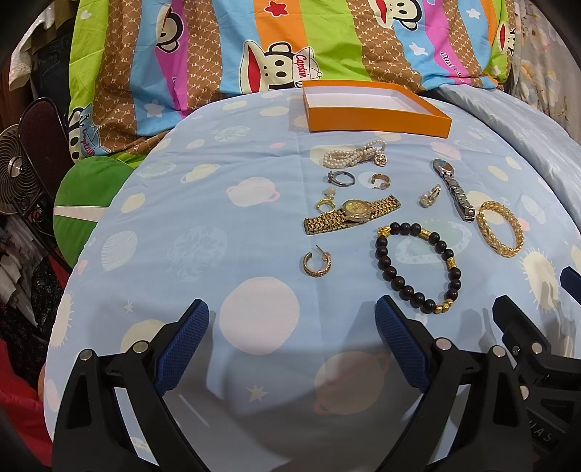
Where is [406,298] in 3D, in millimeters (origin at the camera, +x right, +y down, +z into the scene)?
(67, 36, 113)

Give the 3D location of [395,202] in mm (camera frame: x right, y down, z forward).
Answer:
(83, -26, 162)

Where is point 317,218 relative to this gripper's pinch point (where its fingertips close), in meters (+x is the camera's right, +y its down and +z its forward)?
(0.019, -0.047, 0.030)

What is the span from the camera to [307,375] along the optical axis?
0.096 meters

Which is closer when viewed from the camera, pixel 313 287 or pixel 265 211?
pixel 313 287

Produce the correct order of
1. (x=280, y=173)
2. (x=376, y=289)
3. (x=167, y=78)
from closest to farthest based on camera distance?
(x=376, y=289) < (x=280, y=173) < (x=167, y=78)

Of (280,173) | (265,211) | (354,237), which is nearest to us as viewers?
(354,237)

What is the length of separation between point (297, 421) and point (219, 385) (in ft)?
0.147

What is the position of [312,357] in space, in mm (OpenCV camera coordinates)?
(11, 62, 102)

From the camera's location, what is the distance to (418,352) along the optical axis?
66 millimetres

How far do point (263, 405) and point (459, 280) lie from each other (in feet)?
0.441

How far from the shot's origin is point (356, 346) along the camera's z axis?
0.103 meters

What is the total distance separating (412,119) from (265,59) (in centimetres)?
41.4

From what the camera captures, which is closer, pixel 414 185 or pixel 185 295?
pixel 185 295

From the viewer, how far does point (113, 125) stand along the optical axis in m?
0.386

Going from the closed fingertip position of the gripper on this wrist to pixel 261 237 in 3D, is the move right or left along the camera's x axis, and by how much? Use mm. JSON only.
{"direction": "left", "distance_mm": 20}

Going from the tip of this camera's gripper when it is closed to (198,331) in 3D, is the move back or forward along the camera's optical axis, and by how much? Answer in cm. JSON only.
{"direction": "back", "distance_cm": 3.2}

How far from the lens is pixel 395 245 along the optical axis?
0.458ft

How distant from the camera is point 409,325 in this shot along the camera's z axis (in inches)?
3.16

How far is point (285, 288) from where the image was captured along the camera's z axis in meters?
0.130

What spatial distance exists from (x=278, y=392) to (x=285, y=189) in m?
0.153

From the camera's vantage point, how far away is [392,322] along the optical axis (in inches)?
3.61

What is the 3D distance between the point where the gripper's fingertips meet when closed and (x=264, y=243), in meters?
0.042

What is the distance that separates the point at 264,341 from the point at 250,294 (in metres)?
0.031

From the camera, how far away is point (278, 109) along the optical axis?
331 millimetres

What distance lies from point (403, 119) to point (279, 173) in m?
0.181

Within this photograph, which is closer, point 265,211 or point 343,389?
point 343,389
